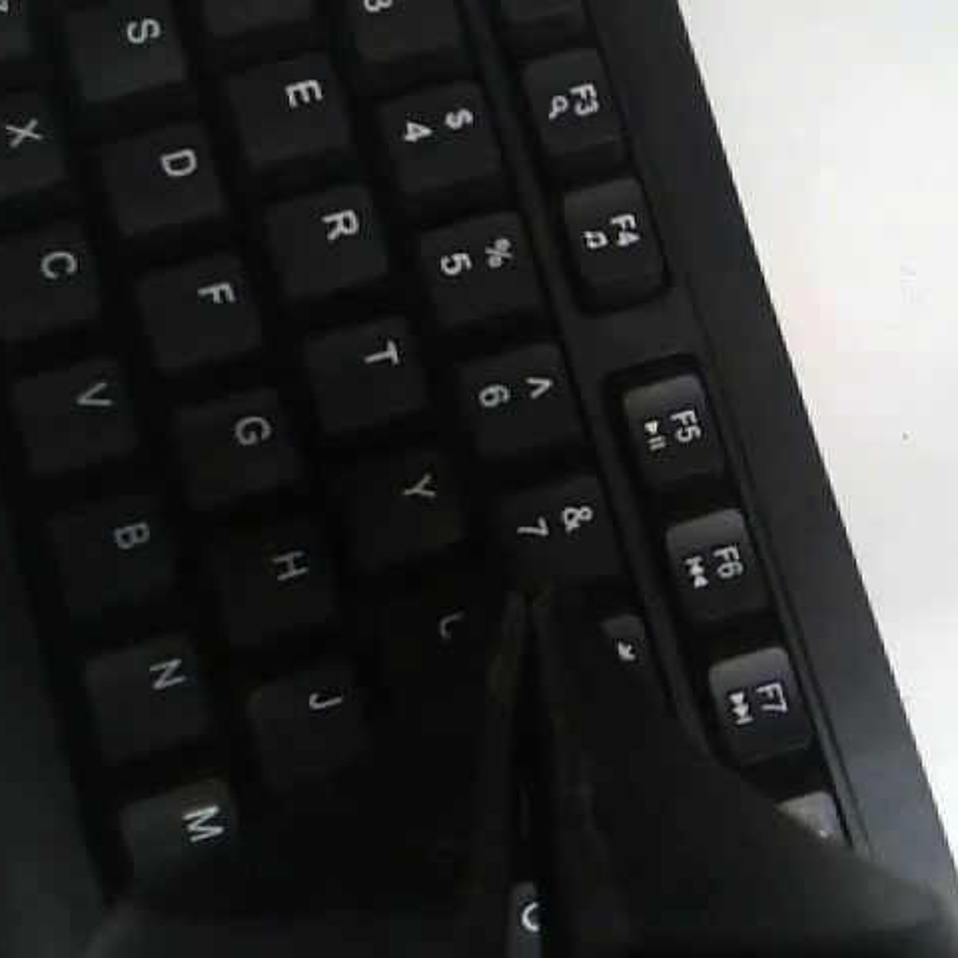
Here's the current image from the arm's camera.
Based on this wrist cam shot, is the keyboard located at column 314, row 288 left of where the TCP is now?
Yes.
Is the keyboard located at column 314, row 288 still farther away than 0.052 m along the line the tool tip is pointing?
No.
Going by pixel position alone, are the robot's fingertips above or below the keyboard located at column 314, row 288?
Below.
